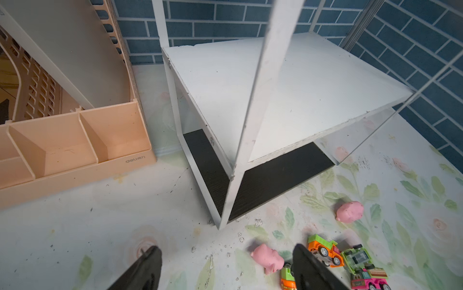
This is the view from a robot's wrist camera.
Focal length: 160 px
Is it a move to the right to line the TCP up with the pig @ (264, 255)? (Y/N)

Y

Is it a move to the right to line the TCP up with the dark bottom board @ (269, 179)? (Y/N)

Y

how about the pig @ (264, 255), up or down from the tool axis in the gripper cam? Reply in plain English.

Down from the camera's view.

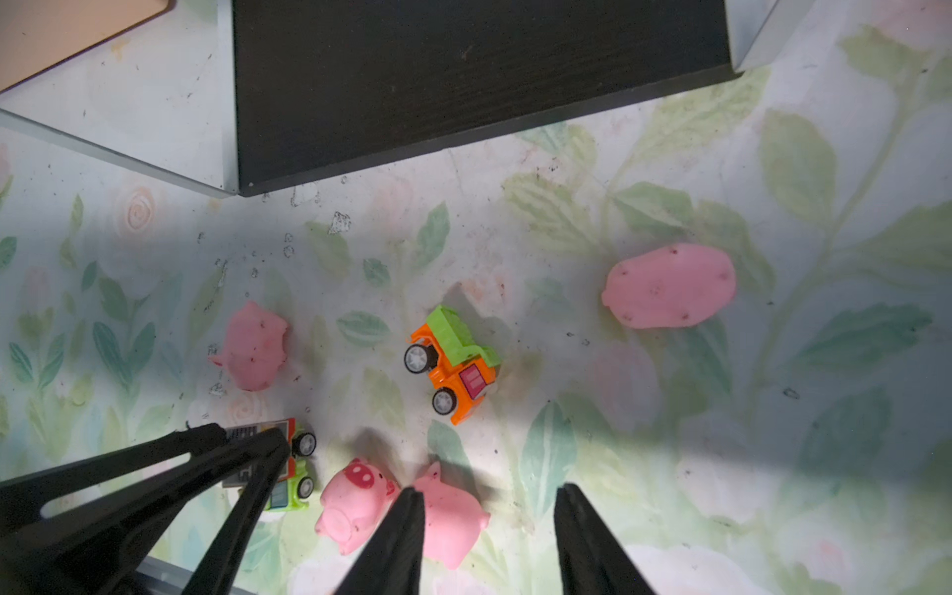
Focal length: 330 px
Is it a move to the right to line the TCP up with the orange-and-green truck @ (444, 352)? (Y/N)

N

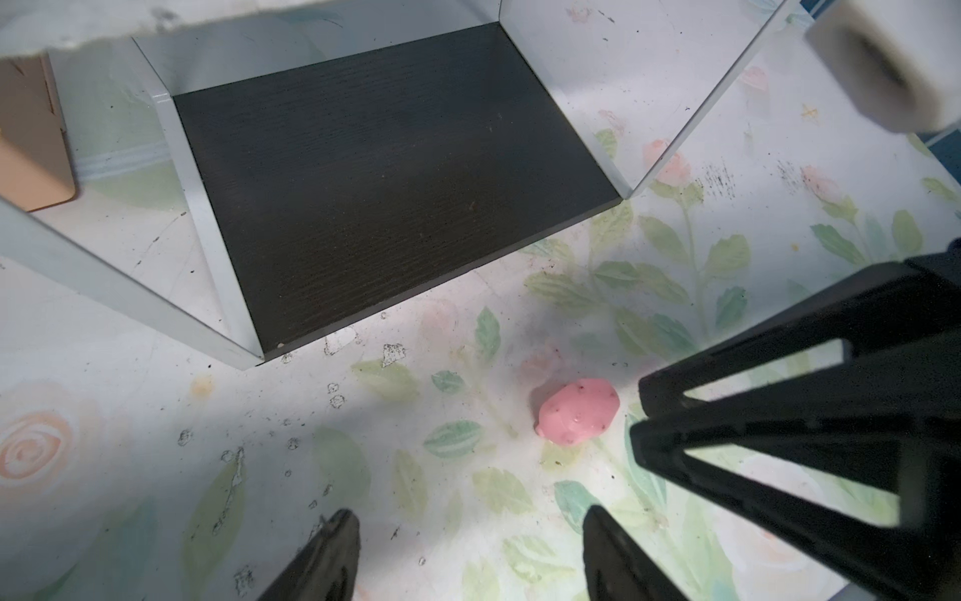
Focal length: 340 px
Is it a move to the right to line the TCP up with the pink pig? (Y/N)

Y

